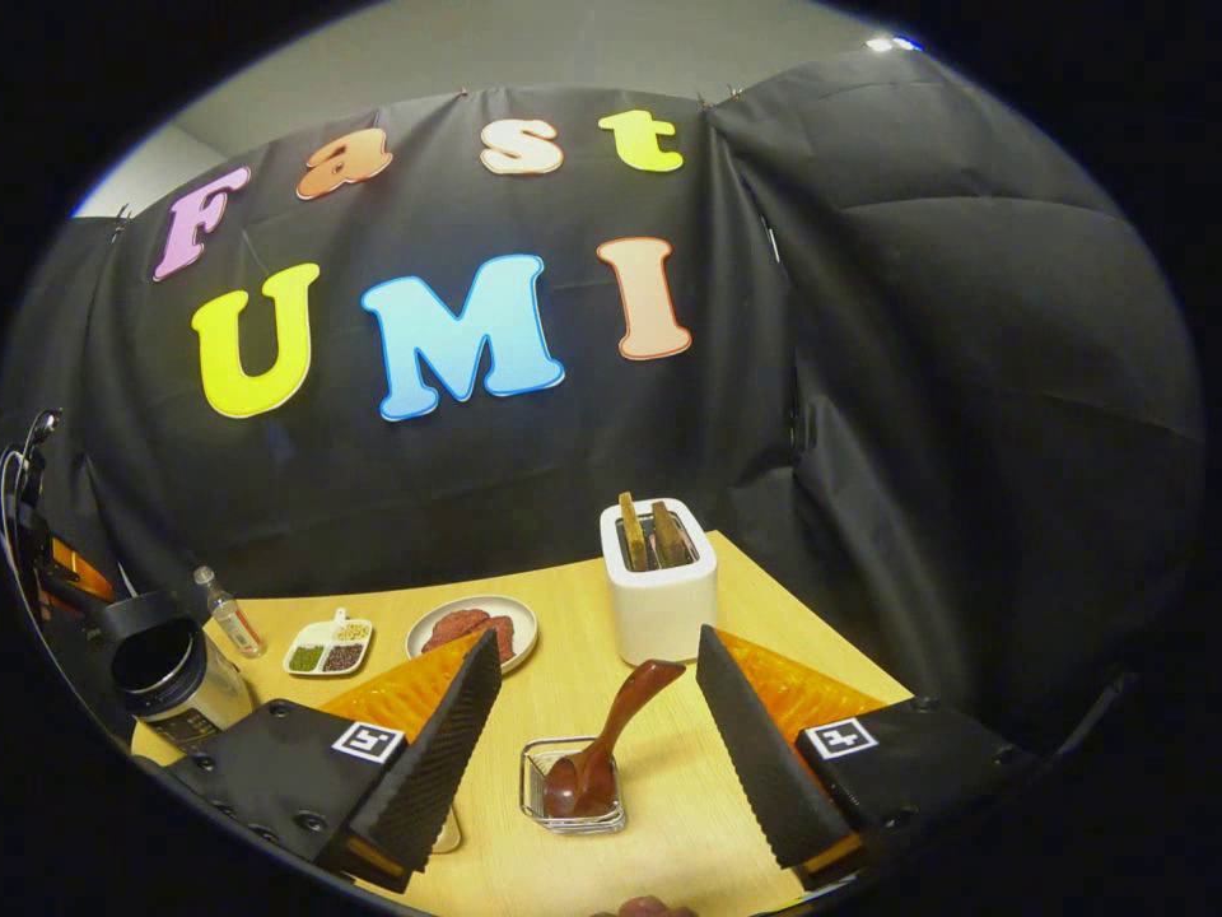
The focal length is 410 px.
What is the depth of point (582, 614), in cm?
57.4
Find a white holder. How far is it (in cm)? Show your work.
Location: (665, 600)
Edge pixels: (611, 589), (716, 573)
Size in pixels = sqrt((716 - 611)^2 + (589 - 573)^2) = 106 px
Real size: about 11.2 cm
Distance from the camera = focal length * real size / size in pixels = 410 * 11.2 / 106 = 43.3 cm
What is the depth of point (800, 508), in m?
0.880
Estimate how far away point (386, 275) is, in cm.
63.3
